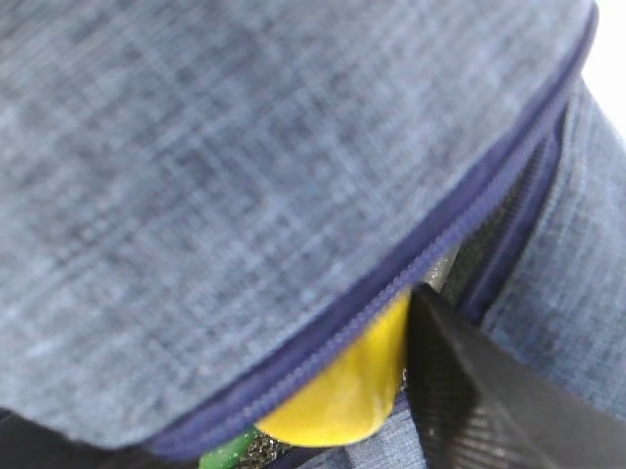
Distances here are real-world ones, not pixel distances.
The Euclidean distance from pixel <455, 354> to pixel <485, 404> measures 1.5 cm.
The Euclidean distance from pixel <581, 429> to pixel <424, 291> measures 5.1 cm.
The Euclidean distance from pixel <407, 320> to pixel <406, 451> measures 7.8 cm.
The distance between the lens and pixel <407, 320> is 11.2 cm.
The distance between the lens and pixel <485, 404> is 7.2 cm.
